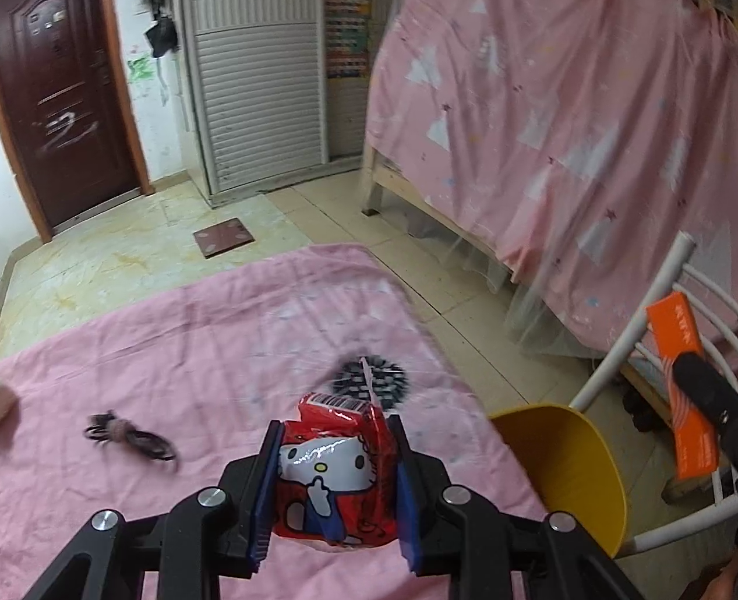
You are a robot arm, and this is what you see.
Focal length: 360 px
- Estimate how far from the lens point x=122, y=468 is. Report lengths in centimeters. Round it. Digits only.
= 18
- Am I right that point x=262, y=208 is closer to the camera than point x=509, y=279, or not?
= nope
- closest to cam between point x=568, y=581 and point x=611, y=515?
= point x=568, y=581
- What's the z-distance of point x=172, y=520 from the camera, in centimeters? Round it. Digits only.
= 6
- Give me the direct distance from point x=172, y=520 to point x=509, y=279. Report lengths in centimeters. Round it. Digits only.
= 134
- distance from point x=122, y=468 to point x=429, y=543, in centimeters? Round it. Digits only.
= 22
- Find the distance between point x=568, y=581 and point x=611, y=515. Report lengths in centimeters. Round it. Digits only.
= 40
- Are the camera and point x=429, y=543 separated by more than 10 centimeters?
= nope
